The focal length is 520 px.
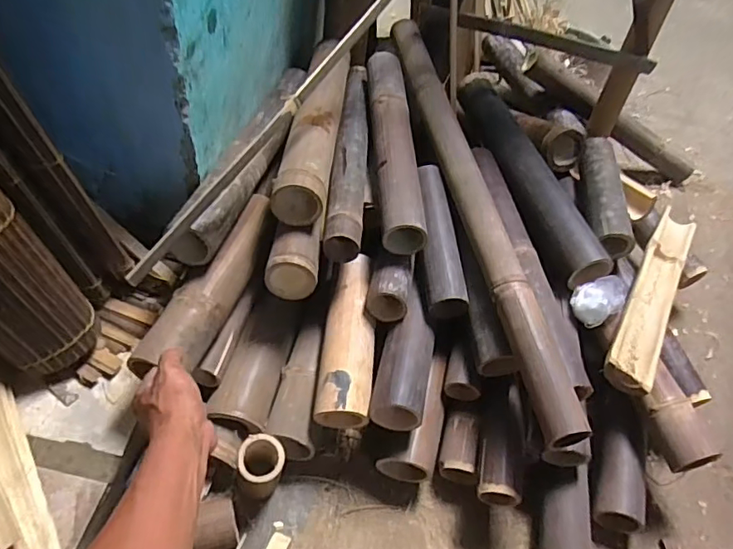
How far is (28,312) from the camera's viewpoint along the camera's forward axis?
1.969ft

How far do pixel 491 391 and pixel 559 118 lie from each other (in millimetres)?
656

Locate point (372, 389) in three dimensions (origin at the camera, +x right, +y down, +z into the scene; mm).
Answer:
(8, 152, 687)

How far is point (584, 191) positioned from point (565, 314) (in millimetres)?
250

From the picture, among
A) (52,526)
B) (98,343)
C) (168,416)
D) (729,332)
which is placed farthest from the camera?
(729,332)

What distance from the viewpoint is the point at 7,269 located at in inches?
21.88

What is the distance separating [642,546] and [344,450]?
43.4cm

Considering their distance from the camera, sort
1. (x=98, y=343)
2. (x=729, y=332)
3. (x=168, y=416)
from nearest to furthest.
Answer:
1. (x=168, y=416)
2. (x=98, y=343)
3. (x=729, y=332)

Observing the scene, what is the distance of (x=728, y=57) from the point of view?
1.549m

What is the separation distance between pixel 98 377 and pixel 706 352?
3.254ft

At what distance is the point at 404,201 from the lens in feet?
2.354

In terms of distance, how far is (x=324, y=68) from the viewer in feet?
2.268

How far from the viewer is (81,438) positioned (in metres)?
0.650

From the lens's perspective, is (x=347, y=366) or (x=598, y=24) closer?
(x=347, y=366)

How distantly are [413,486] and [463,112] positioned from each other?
70.5 cm

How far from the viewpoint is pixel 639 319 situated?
29.69 inches

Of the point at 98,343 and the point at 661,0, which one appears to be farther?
the point at 661,0

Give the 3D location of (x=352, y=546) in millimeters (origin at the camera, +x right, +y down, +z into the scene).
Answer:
(-18, 350, 672)

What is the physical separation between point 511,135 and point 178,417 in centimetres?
71.8

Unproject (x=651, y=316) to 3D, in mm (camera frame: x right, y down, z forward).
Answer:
(424, 62, 759)

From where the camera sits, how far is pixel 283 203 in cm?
70.5

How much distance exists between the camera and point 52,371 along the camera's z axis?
26.04 inches
